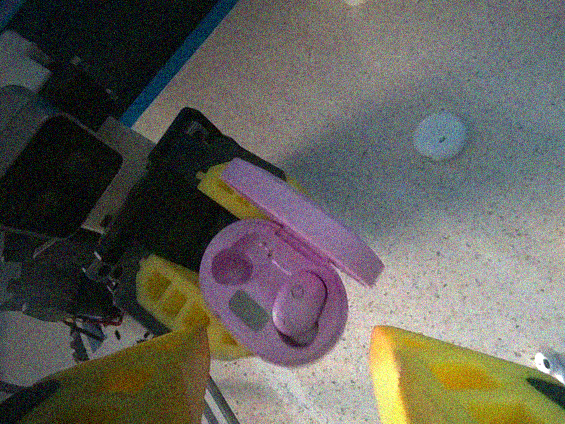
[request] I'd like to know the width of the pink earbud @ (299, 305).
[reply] ~0.016m.
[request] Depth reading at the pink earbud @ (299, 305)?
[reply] ~0.112m.
